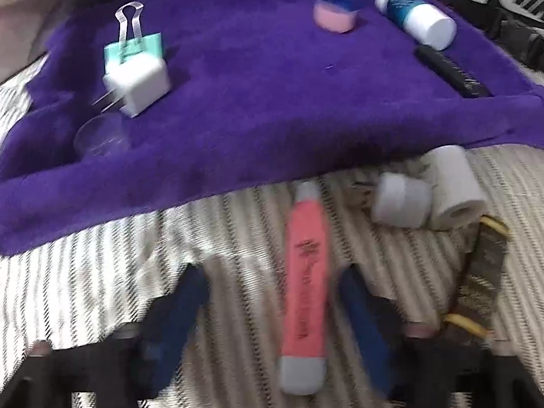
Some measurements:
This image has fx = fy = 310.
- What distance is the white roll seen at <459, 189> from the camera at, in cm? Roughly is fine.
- around 12 cm
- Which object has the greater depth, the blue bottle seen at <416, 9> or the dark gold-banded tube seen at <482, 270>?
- the blue bottle
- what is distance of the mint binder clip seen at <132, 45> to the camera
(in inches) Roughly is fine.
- around 7 in
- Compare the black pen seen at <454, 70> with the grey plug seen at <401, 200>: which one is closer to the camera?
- the grey plug
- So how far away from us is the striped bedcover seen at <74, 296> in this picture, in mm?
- around 116 mm
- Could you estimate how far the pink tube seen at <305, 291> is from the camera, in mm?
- around 112 mm
